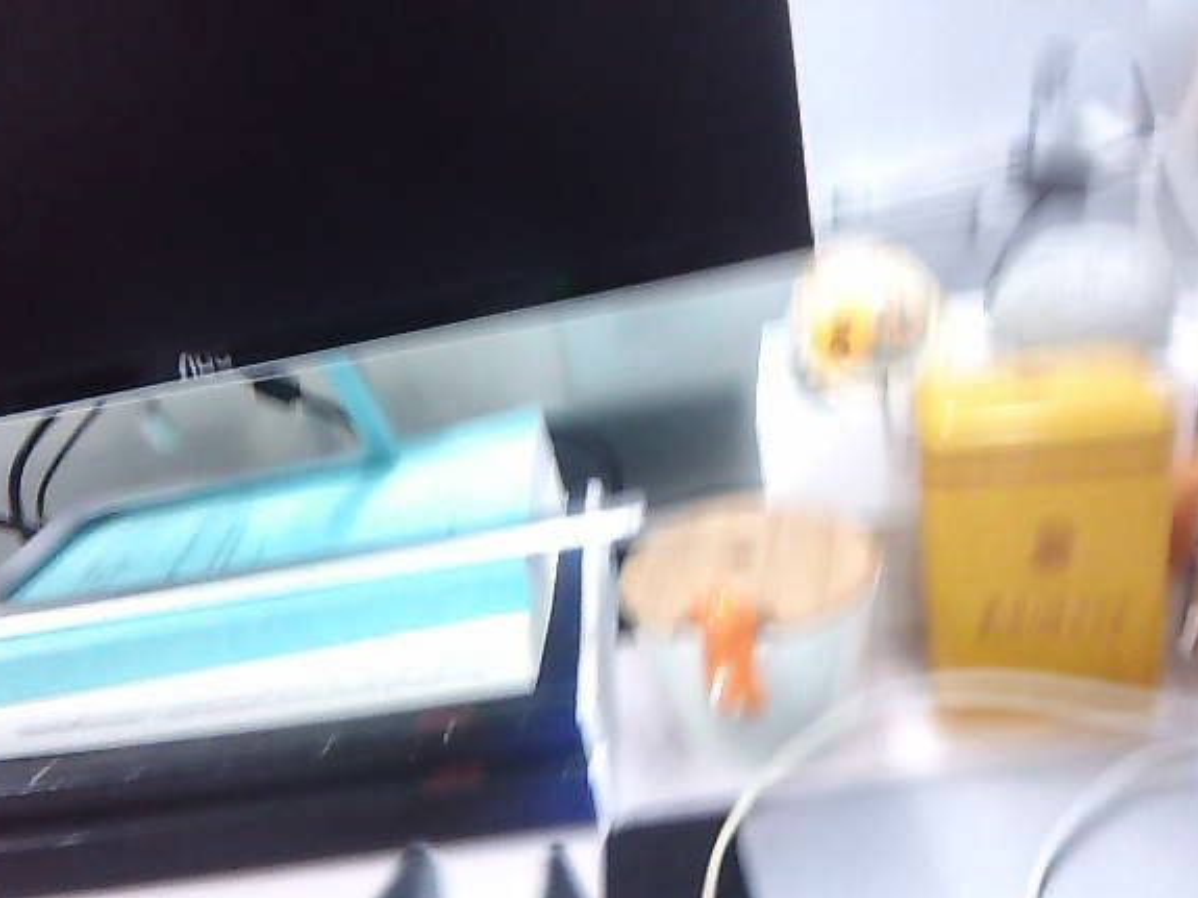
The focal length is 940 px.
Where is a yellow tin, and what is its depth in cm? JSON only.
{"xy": [1042, 446], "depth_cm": 33.2}
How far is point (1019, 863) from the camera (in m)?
0.296
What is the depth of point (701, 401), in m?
0.609
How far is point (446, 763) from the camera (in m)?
0.375
